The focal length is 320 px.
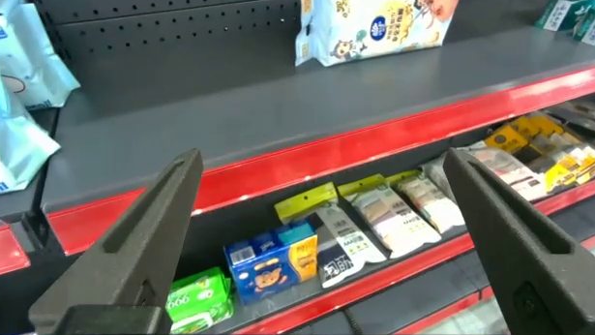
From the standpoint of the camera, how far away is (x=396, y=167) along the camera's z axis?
2.884ft

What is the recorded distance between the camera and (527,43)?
0.511 m

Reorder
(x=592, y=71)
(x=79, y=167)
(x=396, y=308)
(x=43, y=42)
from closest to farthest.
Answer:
(x=79, y=167), (x=43, y=42), (x=592, y=71), (x=396, y=308)

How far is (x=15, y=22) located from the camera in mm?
333

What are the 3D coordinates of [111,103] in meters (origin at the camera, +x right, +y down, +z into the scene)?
(-0.230, -0.080, 0.393)

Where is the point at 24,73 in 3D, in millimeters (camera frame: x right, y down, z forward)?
(-297, -103, 346)

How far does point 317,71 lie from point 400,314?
0.866 metres

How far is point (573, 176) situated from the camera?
0.823 m

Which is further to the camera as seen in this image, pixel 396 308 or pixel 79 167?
pixel 396 308

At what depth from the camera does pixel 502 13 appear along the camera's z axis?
0.620 meters

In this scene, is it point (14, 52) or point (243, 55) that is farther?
point (243, 55)

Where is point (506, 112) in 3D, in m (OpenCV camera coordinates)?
(0.283, -0.074, 0.422)

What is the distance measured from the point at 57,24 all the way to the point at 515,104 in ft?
2.114

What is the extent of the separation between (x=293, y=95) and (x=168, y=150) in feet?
0.535

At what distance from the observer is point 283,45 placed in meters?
0.510

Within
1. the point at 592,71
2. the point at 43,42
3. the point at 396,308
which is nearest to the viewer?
the point at 43,42

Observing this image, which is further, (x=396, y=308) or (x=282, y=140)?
(x=396, y=308)

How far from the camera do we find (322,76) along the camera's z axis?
432 mm

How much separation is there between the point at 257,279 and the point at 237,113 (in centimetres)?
33.5

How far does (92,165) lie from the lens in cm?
30.9

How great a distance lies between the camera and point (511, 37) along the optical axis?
1.735 ft

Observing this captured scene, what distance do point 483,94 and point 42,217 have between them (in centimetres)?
49.8

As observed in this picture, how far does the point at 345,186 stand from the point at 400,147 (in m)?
0.461
